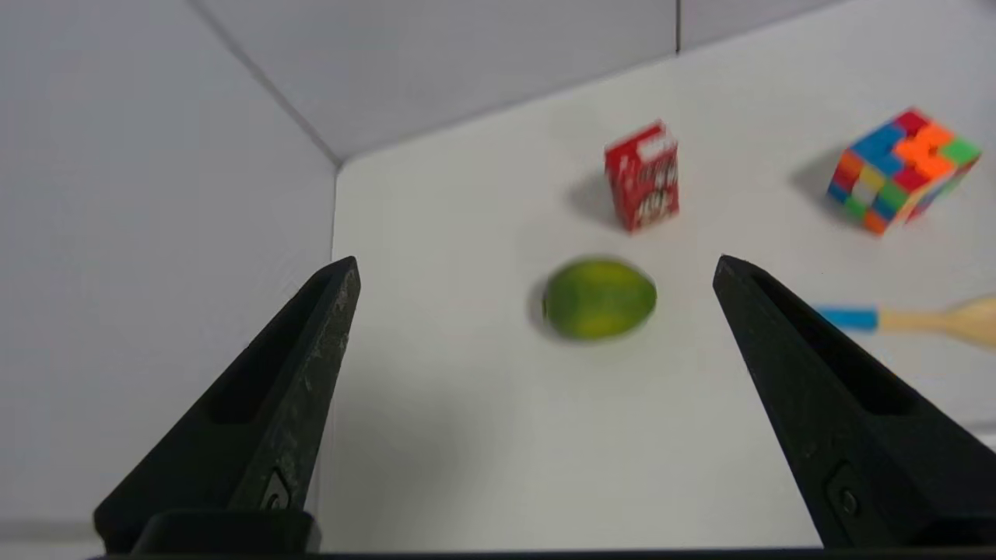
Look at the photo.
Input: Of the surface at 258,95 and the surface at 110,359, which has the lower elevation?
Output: It's the surface at 258,95.
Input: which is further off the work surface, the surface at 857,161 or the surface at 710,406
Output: It's the surface at 857,161.
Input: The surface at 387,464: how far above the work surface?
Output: It's 0.0 centimeters up.
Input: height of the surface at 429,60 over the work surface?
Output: Its height is 8.6 centimeters.
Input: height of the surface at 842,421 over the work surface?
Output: It's 30.3 centimeters up.
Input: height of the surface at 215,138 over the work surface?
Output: Its height is 16.5 centimeters.
